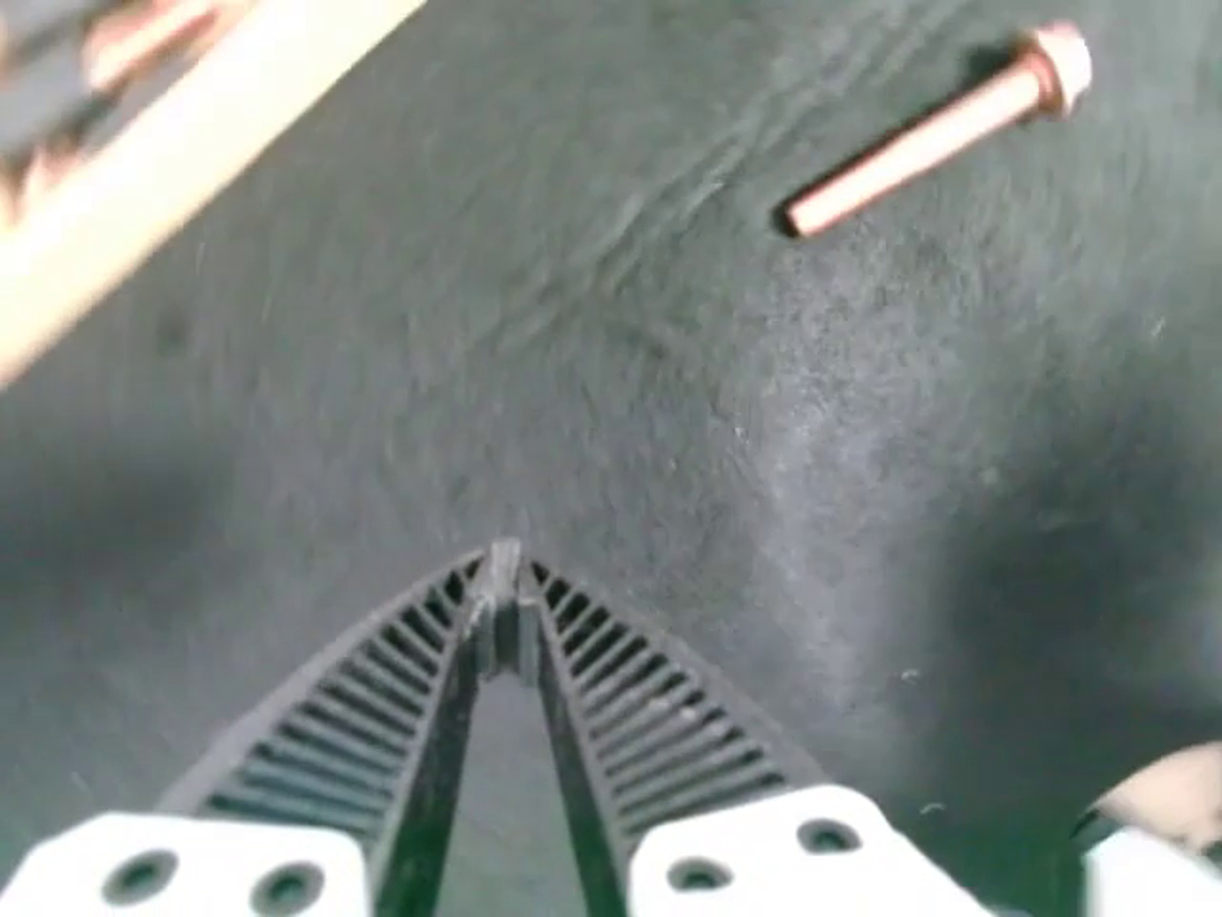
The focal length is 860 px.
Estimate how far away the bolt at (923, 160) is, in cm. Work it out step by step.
Real size ≈ 7.3 cm
Edges: (823, 231), (1086, 46)
Size in the image = √((1086 − 823)² + (231 − 46)²) = 322 px
Depth = focal length × real size ÷ size in the image = 860 × 7.3 ÷ 322 = 19.5 cm
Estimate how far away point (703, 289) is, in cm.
20.7
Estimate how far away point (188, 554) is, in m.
0.212
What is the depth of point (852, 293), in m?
0.208
